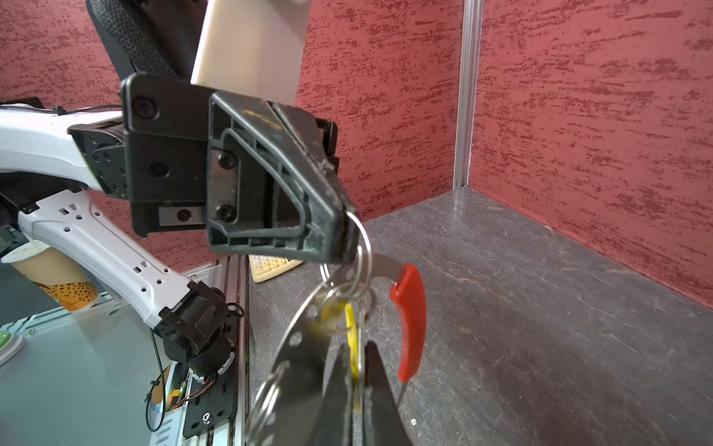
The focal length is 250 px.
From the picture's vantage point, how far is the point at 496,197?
0.76m

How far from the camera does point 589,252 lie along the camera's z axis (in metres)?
0.52

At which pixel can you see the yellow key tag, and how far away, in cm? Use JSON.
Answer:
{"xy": [350, 328], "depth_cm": 8.4}

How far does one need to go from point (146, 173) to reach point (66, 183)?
1.176ft

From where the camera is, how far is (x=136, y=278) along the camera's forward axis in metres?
0.33

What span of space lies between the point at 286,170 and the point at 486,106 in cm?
78.7

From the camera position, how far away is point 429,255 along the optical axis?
0.59m

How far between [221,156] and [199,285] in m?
0.36

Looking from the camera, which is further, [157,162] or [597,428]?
[597,428]

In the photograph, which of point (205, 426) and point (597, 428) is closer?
point (597, 428)

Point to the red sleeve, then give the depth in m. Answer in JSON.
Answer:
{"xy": [410, 320], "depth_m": 0.116}

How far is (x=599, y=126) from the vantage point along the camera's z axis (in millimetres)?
476

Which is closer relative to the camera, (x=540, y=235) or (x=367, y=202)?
(x=540, y=235)

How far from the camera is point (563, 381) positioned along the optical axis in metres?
0.34

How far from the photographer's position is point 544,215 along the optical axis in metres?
0.63

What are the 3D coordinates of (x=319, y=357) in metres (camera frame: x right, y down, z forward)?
(-0.011, 0.046, 0.087)

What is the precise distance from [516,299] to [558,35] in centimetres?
49.3

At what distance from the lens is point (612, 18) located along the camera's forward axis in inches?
16.44

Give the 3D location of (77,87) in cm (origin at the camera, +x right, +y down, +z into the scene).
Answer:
(-51.2, -22.4, 46.4)
